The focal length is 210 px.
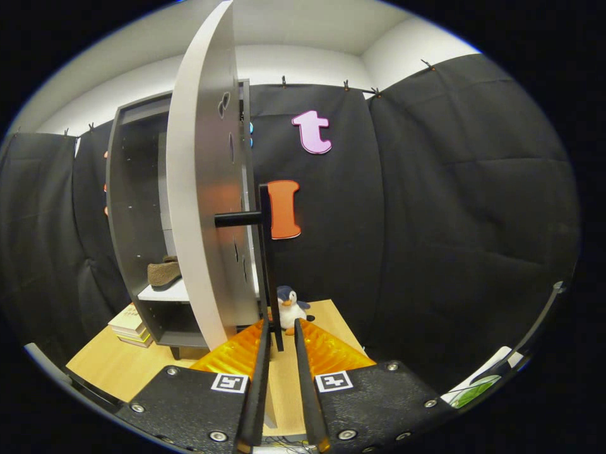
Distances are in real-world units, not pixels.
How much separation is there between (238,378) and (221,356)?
29mm

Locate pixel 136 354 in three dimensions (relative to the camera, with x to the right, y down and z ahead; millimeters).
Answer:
(-578, 522, 406)

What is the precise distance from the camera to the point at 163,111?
1.170 ft

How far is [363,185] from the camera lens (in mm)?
1000

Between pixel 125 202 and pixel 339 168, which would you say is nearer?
pixel 125 202

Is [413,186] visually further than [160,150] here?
Yes

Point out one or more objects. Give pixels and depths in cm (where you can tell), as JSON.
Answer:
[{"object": "penguin", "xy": [290, 308], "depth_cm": 67.7}, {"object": "door", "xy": [201, 189]}, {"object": "shelf", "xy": [165, 292], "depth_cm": 42.1}, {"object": "cabinet", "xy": [134, 209], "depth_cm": 44.9}, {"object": "table", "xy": [121, 369]}]

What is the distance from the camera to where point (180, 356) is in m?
0.468

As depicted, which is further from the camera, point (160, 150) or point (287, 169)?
point (287, 169)

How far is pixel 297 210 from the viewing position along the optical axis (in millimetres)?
983

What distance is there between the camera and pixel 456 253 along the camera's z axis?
68.8cm

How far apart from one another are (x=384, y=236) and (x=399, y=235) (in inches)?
3.90

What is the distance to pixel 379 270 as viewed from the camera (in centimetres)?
109.1

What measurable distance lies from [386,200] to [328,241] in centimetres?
39.9

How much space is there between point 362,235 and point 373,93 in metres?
0.974

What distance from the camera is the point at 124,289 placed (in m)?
0.730

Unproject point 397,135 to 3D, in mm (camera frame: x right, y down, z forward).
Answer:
(490, -529, 877)

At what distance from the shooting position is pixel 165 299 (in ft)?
1.315
